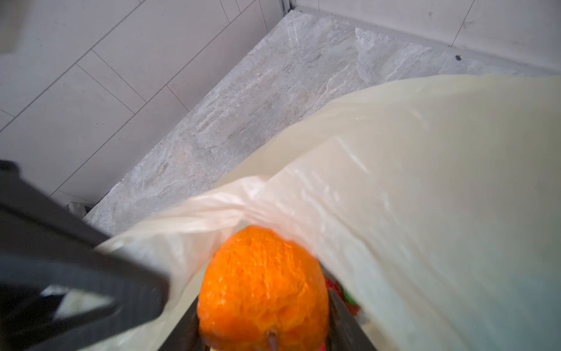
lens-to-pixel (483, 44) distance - 29.8 centimetres
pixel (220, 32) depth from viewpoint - 49.3 centimetres
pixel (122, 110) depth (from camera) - 45.2 centimetres
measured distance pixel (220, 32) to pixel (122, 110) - 29.4 centimetres
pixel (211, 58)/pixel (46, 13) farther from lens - pixel (211, 58)
